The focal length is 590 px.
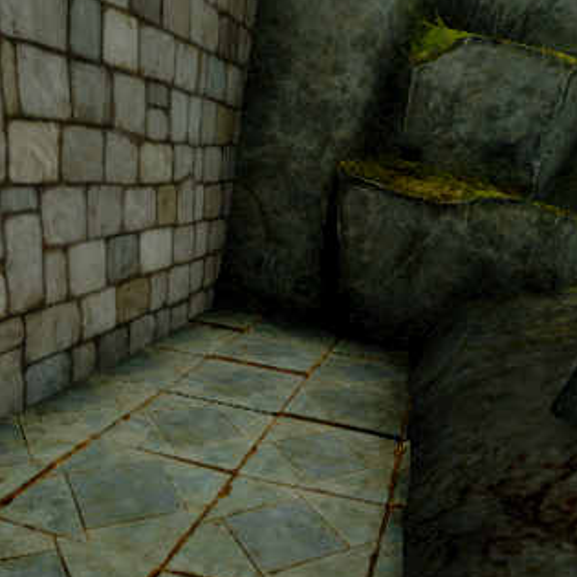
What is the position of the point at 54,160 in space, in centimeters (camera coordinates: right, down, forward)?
(-128, -67, 350)

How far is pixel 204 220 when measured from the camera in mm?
5582

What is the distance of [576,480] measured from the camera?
7.56 feet

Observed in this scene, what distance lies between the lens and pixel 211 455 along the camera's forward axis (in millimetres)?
3128

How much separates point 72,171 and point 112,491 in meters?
1.93

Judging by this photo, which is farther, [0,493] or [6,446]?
[6,446]

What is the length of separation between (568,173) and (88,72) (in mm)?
4857

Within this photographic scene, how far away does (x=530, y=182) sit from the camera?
5.65 metres

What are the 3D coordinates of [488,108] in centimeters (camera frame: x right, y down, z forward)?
(187, -161, 575)

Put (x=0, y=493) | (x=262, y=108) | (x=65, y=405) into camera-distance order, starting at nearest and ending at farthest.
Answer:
(x=0, y=493) < (x=65, y=405) < (x=262, y=108)

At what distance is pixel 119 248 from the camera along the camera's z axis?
425 cm

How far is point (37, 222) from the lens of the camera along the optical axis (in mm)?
3409

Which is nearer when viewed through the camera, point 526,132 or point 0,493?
point 0,493

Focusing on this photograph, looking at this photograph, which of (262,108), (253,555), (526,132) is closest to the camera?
(253,555)

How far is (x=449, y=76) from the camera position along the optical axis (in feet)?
18.9

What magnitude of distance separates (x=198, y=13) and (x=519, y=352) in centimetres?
351

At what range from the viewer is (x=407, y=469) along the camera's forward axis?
3109 mm

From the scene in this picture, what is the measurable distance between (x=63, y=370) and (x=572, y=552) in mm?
3078

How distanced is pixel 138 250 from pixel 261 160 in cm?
204

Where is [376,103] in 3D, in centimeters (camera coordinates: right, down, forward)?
(87, -172, 605)

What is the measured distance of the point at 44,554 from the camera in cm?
218

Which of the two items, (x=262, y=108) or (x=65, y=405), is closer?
(x=65, y=405)

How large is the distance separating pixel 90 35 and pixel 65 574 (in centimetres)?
295
